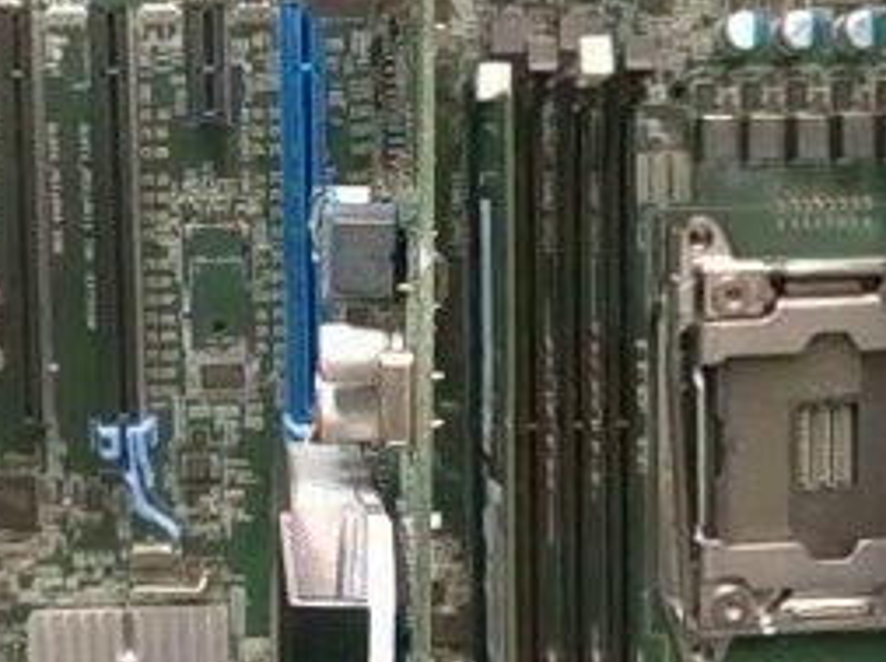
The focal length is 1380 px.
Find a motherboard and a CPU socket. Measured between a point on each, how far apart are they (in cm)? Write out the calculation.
Motherboard: at (817, 460), depth ≈ 30.7 cm
CPU socket: at (831, 376), depth ≈ 30.6 cm
Gap in the image plane ≈ 1.9 cm
Depth gap = 30.7 - 30.6 = 0.1 cm
Straight-line distance = √(gap in the image plane² + depth gap²) = √(1.9² + 0.1²) = 1.9 cm
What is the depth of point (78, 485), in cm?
30.5
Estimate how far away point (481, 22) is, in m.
0.301
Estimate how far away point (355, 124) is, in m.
0.301
